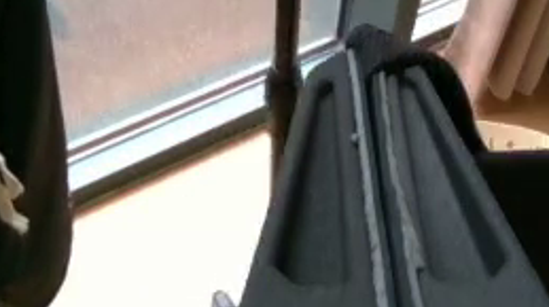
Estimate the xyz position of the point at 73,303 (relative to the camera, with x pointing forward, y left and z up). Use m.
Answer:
(1.334, 0.375, -0.279)

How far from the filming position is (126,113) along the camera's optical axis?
4.727ft

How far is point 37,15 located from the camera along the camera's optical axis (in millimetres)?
525

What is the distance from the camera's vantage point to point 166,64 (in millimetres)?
1379

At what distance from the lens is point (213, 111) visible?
5.055 ft

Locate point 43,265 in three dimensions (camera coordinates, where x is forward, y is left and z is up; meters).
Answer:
(0.649, 0.210, -0.101)

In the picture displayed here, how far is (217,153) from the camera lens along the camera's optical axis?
1.57m

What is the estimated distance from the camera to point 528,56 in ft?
4.96

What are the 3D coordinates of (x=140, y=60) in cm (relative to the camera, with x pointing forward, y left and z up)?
(133.7, 25.5, 18.3)

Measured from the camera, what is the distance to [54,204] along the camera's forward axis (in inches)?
25.13

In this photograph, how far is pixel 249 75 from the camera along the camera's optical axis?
1561mm

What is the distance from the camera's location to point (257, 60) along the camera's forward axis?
1527 millimetres
